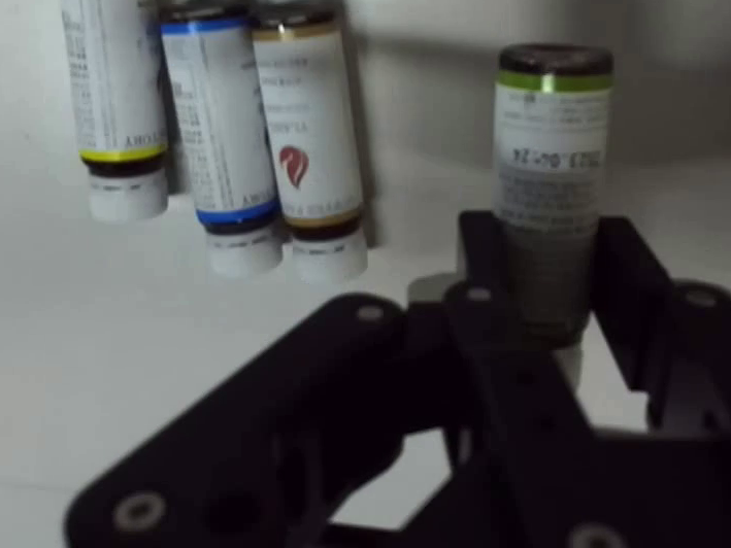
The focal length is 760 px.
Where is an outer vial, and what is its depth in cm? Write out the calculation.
Position in the image: (553, 82)
Edges: (495, 192), (598, 197)
Size in the image = √((598 - 495)² + (197 - 192)²) = 103 px
Actual size ≈ 2.1 cm
Depth = focal length × actual size / size in the image = 760 × 2.1 / 103 = 15.5 cm
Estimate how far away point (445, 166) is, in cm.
22.8
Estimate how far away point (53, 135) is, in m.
0.23
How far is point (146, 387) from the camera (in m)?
0.26
